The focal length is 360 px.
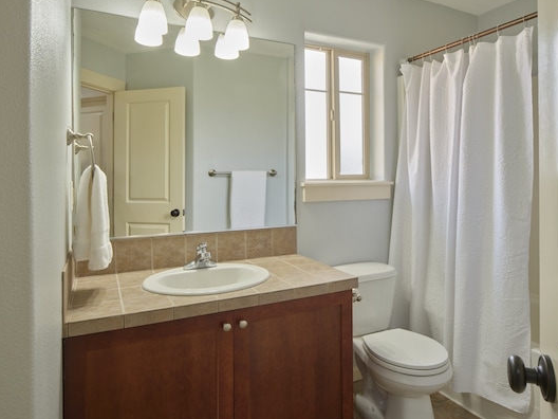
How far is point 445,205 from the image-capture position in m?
2.07

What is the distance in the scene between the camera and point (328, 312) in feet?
5.11

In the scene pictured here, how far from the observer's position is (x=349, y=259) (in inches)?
90.3

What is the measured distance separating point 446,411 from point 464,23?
2649 mm

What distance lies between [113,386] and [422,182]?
1.89 m

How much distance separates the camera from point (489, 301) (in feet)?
6.02

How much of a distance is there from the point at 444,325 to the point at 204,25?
2.06 m

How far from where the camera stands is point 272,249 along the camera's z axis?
2.05m

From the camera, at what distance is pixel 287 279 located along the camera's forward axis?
1.59 metres

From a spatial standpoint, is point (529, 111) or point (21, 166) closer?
point (21, 166)

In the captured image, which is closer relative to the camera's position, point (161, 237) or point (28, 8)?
point (28, 8)

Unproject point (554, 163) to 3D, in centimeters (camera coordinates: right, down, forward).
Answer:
(44, -7, 55)

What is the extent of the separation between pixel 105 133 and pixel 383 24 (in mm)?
1828

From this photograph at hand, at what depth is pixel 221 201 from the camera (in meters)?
1.94

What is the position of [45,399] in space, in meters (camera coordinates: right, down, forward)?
(-0.46, 0.37, 0.76)

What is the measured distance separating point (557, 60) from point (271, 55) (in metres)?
1.68

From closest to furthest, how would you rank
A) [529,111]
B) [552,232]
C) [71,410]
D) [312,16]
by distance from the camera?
[552,232]
[71,410]
[529,111]
[312,16]

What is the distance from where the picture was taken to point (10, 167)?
598 mm

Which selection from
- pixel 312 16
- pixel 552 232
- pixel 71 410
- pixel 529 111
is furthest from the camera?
pixel 312 16

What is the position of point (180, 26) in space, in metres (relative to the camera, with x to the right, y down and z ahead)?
(-0.49, -0.91, 1.81)

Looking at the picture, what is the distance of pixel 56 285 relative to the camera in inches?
38.6

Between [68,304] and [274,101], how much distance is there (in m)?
1.38
